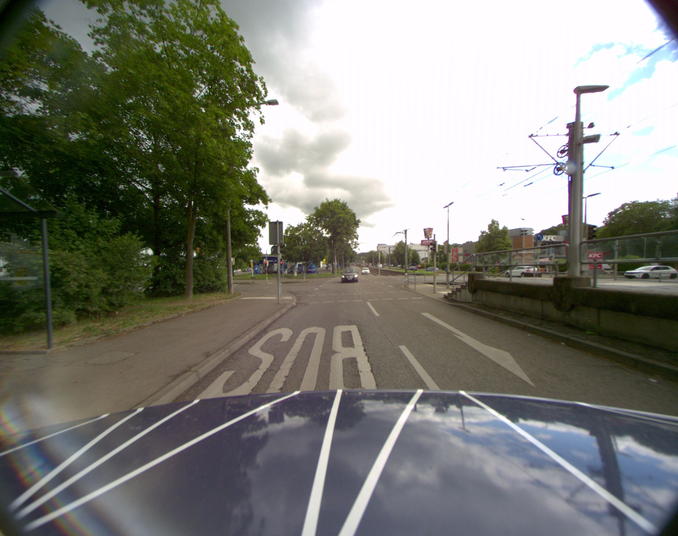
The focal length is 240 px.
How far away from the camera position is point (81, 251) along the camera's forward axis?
21.4ft

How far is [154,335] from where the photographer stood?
5.83 m

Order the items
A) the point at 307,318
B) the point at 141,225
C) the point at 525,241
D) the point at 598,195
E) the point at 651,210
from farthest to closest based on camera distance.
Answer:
the point at 651,210 > the point at 525,241 > the point at 141,225 > the point at 598,195 > the point at 307,318

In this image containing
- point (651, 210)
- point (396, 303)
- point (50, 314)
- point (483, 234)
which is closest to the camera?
point (50, 314)

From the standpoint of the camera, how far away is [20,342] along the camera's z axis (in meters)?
4.86

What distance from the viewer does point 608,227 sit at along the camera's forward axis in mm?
79452

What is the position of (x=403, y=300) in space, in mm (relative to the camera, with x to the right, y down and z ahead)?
(3057, 1419, 11561)

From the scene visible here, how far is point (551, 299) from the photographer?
513 centimetres

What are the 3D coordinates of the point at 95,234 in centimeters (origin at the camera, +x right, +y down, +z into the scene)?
(-723, -106, 703)

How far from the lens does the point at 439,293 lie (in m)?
13.1

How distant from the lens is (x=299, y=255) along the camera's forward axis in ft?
127

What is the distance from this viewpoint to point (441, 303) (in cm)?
990

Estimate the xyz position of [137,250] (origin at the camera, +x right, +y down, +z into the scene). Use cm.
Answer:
(-560, -56, 659)

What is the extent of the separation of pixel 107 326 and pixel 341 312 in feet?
22.1

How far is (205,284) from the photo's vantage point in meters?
13.4

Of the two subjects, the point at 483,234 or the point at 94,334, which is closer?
the point at 94,334

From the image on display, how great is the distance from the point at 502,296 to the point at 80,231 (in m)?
12.3

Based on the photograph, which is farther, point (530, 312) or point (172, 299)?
point (172, 299)

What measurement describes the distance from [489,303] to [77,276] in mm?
10701

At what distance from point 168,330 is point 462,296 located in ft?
32.0

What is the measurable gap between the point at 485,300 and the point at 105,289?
1113 cm

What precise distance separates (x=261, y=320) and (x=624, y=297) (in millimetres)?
8301
